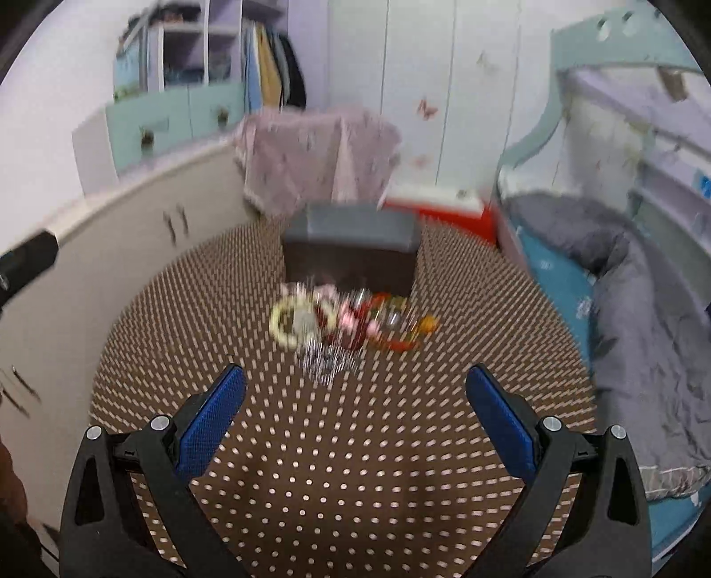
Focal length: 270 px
Operator: what is distance of the dotted desk at pixel column 356, row 467 to the camera
Use cm.
Robot: Approx. 15.9 centimetres.
Operator: what is distance of the grey box at pixel column 351, row 254 to the camera
Use cm.
Robot: Approx. 26.8 centimetres.
Operator: what is distance of the jewelry at pixel column 347, row 325 to the camera
Use cm.
Robot: Approx. 25.9 centimetres.
Operator: what is distance of point column 174, row 134 to the camera
Use cm.
Robot: Approx. 71.7 centimetres.
Operator: what is distance of point column 172, row 186 to the camera
Use cm.
Robot: Approx. 70.4 centimetres.
